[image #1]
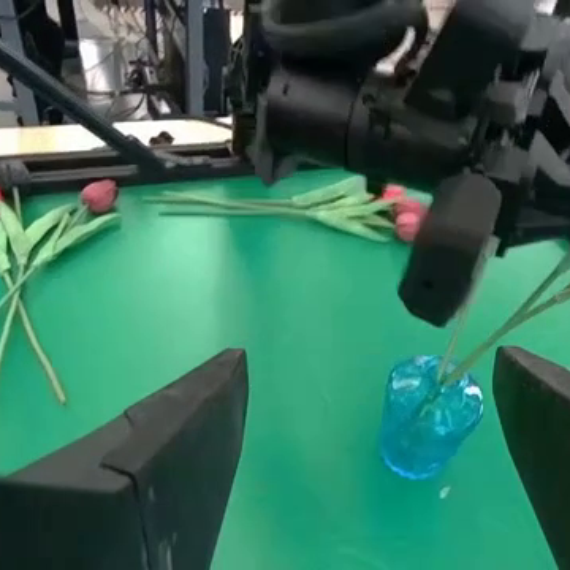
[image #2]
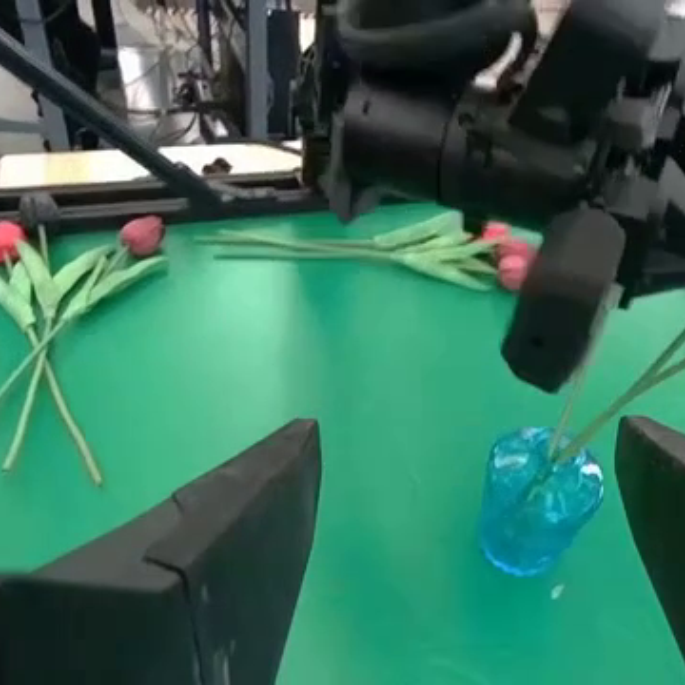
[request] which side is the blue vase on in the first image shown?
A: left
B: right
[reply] B
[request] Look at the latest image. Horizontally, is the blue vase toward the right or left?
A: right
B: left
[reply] A
